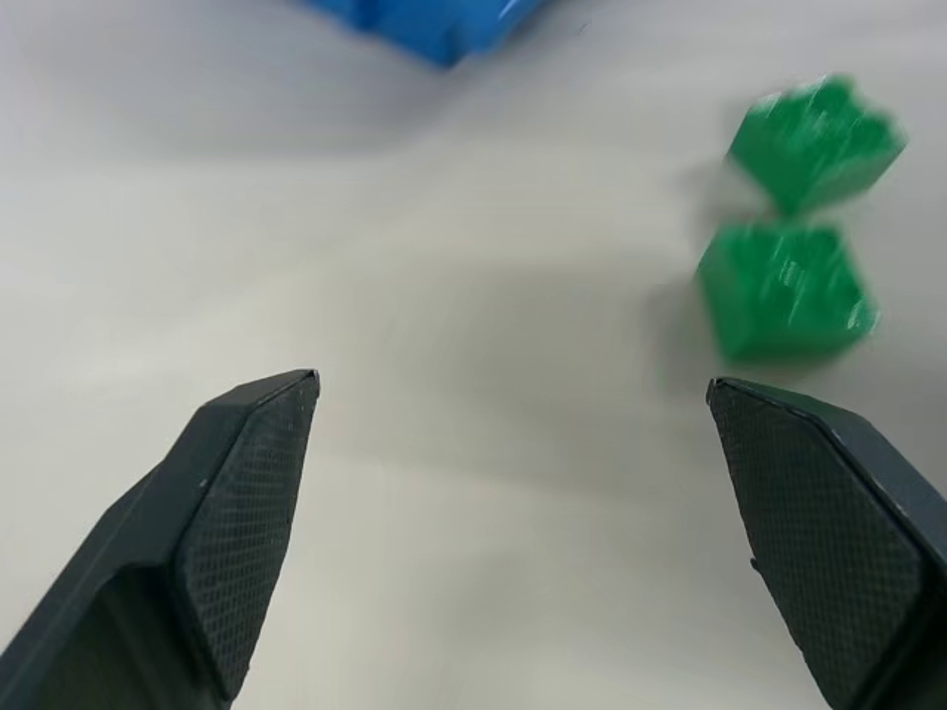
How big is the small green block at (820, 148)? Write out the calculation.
Physical size ≈ 3.9 cm
Edges: (772, 96), (861, 191)
Apparent size = sqrt((861 - 772)^2 + (191 - 96)^2) = 130 px
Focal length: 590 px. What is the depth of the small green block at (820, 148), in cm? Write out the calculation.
Depth = focal length * physical size / apparent size = 590 * 3.9 / 130 = 17.7 cm
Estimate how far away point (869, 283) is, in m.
0.158
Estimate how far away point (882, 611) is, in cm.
6.1
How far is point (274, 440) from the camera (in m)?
0.079
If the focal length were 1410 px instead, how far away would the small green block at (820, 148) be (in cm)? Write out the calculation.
Depth = focal length * physical size / apparent size = 1410 * 3.9 / 130 = 42.3 cm
